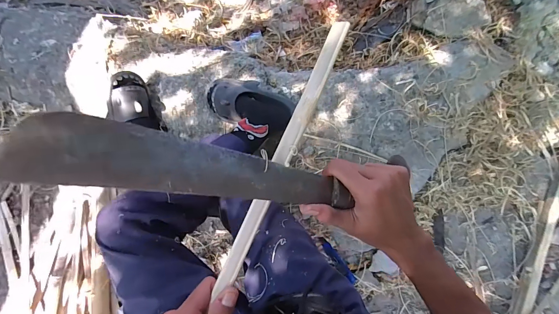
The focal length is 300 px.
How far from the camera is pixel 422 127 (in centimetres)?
93.6

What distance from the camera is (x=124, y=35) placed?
110.9cm

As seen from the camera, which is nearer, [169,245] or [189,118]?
[169,245]

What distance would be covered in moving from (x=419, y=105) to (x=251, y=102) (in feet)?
1.678

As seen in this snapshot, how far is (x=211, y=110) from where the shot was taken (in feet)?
3.221

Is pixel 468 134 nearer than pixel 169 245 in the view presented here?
No

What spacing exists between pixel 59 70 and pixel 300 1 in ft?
3.233

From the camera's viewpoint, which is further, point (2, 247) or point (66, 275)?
point (2, 247)

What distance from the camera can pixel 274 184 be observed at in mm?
278

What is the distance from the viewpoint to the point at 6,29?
1.117 metres

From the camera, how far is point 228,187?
0.252 meters

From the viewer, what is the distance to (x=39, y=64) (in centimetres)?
108.2

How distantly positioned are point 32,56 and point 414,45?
137.9cm

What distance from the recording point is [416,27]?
1.124 metres

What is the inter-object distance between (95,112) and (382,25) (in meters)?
1.142

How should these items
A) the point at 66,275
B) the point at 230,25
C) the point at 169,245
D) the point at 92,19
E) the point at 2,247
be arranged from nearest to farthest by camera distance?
1. the point at 169,245
2. the point at 66,275
3. the point at 2,247
4. the point at 92,19
5. the point at 230,25

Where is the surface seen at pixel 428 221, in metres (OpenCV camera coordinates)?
(0.446, 0.194, 0.890)

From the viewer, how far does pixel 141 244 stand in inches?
21.65

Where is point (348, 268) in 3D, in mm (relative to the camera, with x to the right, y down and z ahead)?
(201, 326, 869)

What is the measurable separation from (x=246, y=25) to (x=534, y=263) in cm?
132.4

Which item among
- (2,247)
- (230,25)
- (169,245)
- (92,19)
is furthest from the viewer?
(230,25)

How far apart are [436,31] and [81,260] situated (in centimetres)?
141.4

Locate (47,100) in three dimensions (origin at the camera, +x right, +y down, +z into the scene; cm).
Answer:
(-85.0, -20.5, 110.4)
